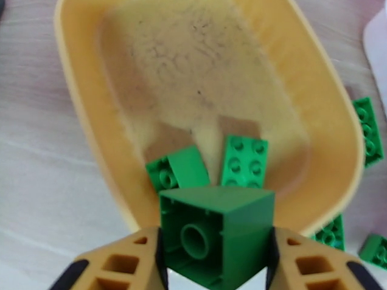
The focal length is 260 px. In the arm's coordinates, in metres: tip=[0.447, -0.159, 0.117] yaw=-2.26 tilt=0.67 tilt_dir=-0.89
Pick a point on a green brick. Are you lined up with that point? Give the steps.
Green brick: at (214, 223)
Going straight down, the gripper lands at: (221, 241)
Offset right in the image ~ -0.005 m
Offset up in the image ~ 0.011 m
Image right, in the arm's axes = (cos(yaw), sin(yaw)) = (cos(-2.26), sin(-2.26)) = (-0.636, -0.772)
Image up, in the arm's axes = (-sin(yaw), cos(yaw)) = (0.772, -0.636)
Move = offset right * image right + offset up * image up = -0.005 * (-0.636, -0.772) + 0.011 * (0.772, -0.636) = (0.012, -0.003) m
Goal = tip + move = (0.447, -0.159) + (0.012, -0.003) = (0.459, -0.162) m
Distance to move = sqrt(0.012**2 + (-0.003)**2) = 0.012 m
Lined up (within 0.02 m)? 0.012 < 0.02, so yes
